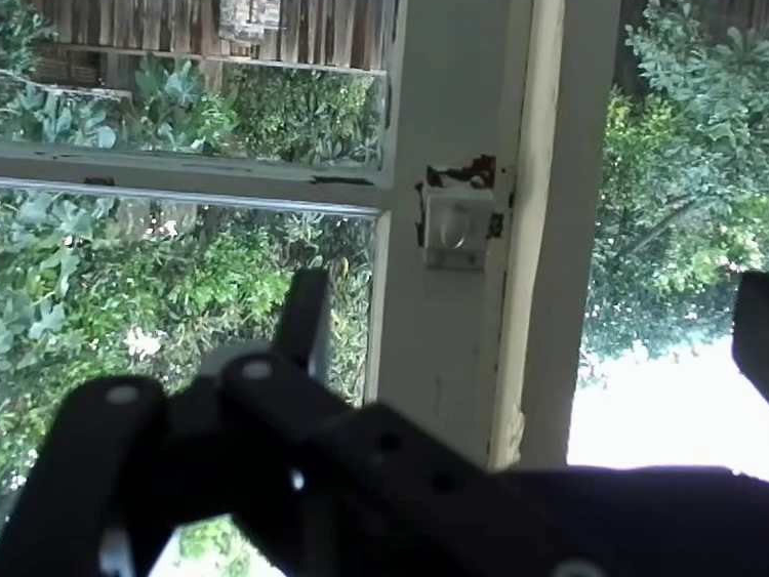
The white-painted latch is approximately 32 millimeters in width.
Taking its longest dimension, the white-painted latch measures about 47 millimeters.
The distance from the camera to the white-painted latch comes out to 327 millimeters.
